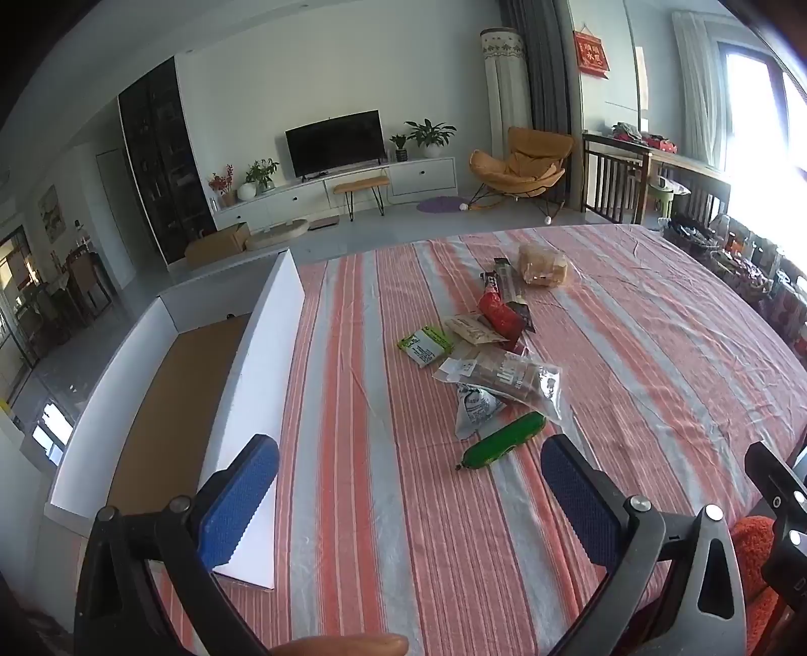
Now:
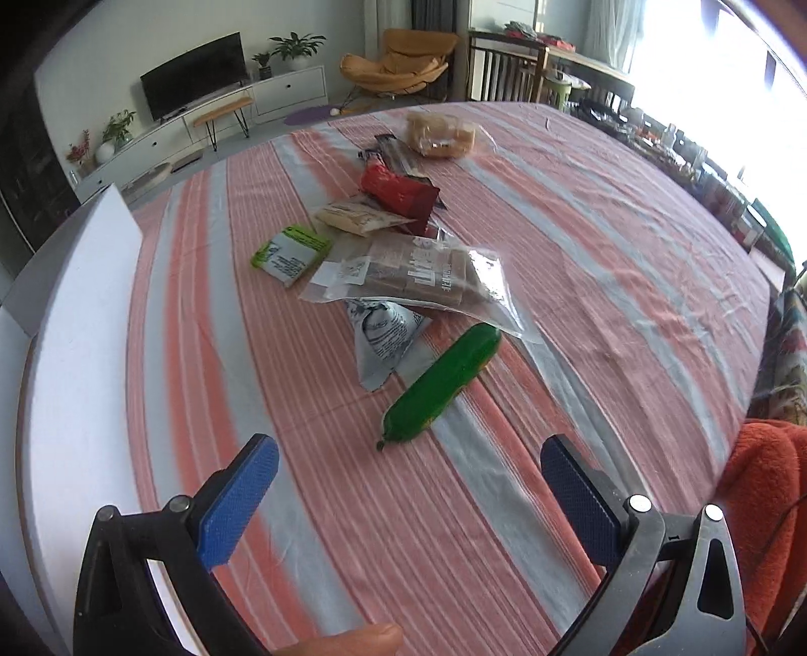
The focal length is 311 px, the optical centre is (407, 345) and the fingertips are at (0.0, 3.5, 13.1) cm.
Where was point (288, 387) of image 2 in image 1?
[410, 428]
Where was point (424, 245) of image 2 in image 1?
[511, 358]
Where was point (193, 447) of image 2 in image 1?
[335, 451]
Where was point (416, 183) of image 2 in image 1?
[514, 313]
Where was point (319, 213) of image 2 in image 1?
[448, 322]
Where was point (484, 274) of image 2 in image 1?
[544, 382]
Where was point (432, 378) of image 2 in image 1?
[497, 437]
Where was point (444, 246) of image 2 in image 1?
[524, 361]
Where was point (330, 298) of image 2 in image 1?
[448, 381]
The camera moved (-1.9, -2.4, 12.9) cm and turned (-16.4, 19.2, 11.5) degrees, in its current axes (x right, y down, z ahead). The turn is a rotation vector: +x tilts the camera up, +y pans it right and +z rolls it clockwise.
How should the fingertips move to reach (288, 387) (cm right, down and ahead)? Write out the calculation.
Match in image 1: (410, 428)
Lens distortion: small
Corrected for the turn = (410, 428) rotated by (16.4, -19.2, -11.5) degrees = (312, 347)
Shift in y = 347 - 387 = -40 px
Pixels from centre = 347 - 345 = 2 px
Depth = (focal length × move down - pixels from centre × move ahead) / shift = (311 × (-2.4) - 2 × 12.9) / (-40) = (-746.4 - 25.8) / (-40) = -772.2 / (-40) = 19.3 cm
Right of the camera ≈ -7.8 cm
Down from the camera ≈ 2.8 cm
From the fingertips = (right, down, depth) - fingertips = (-7.8, 2.8, 19.3) - (0.0, 3.5, 13.1) = (-7.8, -0.7, 6.2) cm
Is that point where the fingertips would close? no
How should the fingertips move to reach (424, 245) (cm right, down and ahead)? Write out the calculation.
Match in image 1: (511, 358)
Lens distortion: too large to triangulate
Depth by eye ≈ 24.0 cm
Right of the camera ≈ 1.4 cm
Down from the camera ≈ -8.0 cm
From the fingertips = (right, down, depth) - fingertips = (1.4, -8.0, 24.0) - (0.0, 3.5, 13.1) = (1.4, -11.5, 10.9) cm
Is that point where the fingertips would close? no
